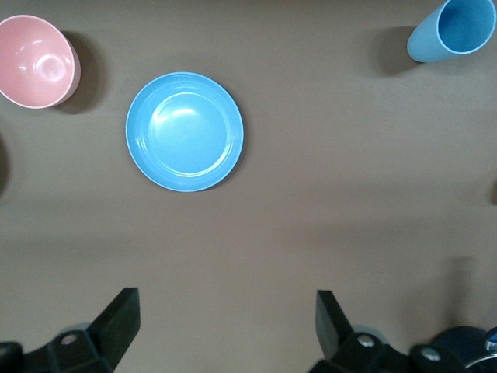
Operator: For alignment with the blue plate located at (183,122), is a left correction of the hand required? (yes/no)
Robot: yes
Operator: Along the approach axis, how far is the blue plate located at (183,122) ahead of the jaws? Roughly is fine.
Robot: 38 centimetres
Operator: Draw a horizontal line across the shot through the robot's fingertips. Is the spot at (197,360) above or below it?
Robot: below
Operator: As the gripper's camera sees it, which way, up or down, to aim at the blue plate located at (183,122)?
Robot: up
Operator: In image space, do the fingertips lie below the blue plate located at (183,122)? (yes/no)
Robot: yes
